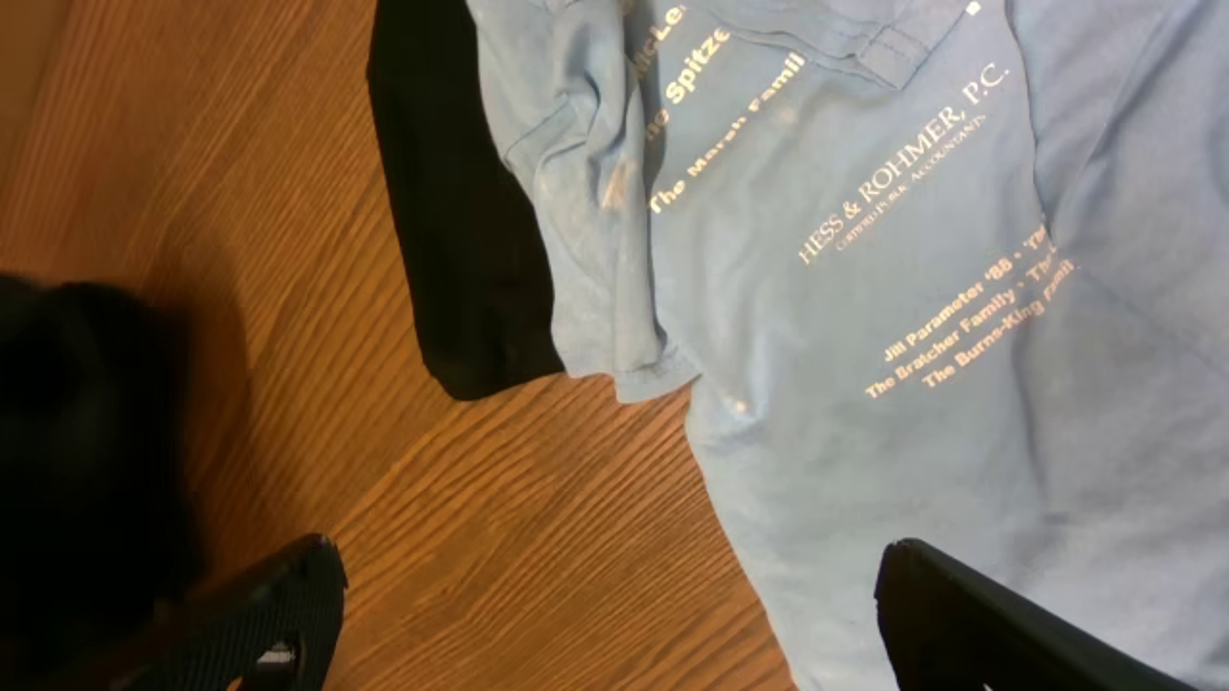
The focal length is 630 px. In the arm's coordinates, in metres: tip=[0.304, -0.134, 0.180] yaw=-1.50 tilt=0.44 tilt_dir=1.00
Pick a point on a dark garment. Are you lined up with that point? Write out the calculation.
Dark garment: at (463, 212)
Spot straight below the gripper: (763, 360)
Gap right in the picture ≈ -0.147 m
Gap up in the picture ≈ 0.063 m
Picture right, in the arm's axes = (cos(yaw), sin(yaw)) = (cos(-1.50), sin(-1.50)) = (0.071, -0.997)
Picture up, in the arm's axes = (-sin(yaw), cos(yaw)) = (0.997, 0.071)
Move = gap right * picture right + gap up * picture up = -0.147 * (0.071, -0.997) + 0.063 * (0.997, 0.071) = (0.052, 0.151) m
Goal = tip + move = (0.304, -0.134) + (0.052, 0.151) = (0.356, 0.017) m
Length of the move = sqrt(0.052^2 + 0.151^2) = 0.160 m
Lined up (within 0.02 m)? 0.160 >= 0.02, so no
